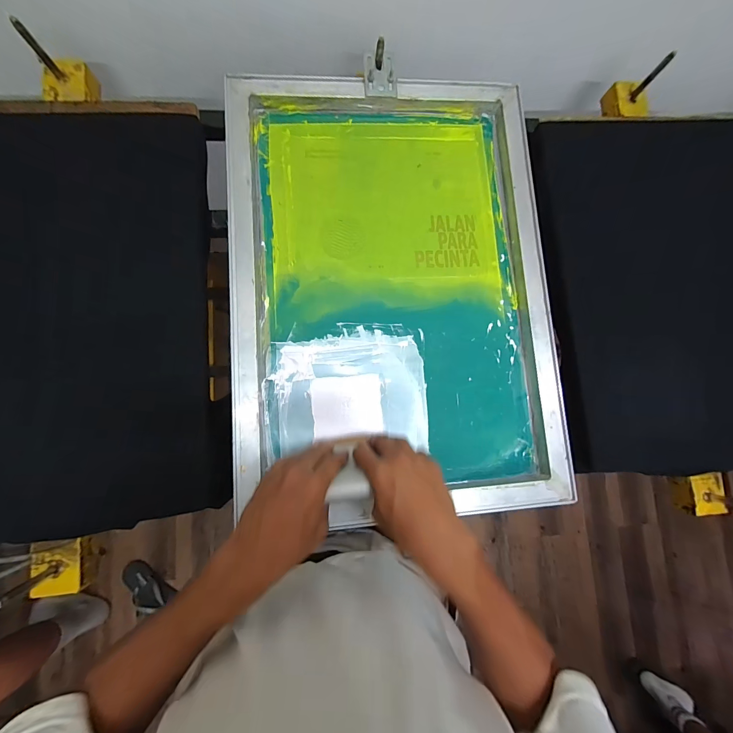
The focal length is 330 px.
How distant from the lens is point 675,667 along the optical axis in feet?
4.319

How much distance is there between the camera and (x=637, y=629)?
140.4 cm

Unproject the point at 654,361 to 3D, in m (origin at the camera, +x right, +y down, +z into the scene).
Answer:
(0.465, -0.008, 0.525)

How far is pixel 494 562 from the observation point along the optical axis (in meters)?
1.321

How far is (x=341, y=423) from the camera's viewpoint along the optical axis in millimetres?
610

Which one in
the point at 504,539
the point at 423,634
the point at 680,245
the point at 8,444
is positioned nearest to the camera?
the point at 423,634

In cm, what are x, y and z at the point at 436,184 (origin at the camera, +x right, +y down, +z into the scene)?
(11.6, -29.9, 53.4)

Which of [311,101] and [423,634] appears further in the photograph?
[311,101]

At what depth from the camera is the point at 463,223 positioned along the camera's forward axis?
1.724ft

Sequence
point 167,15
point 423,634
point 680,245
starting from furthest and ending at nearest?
point 167,15, point 680,245, point 423,634

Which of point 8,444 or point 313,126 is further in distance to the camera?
point 313,126

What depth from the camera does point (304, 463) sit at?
328mm

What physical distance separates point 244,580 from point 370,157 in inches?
22.86

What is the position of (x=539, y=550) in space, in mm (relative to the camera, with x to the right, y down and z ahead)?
(703, 746, 1322)

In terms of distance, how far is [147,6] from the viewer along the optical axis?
697 mm

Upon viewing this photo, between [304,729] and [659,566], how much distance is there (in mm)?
1851

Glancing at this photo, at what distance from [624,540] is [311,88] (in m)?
1.853

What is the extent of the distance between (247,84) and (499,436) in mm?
654

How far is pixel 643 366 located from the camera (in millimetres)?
530

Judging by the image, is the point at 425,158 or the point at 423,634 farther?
the point at 425,158

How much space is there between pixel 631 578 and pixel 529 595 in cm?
48.6

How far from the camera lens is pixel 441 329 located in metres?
0.496

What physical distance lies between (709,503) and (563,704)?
0.481 metres
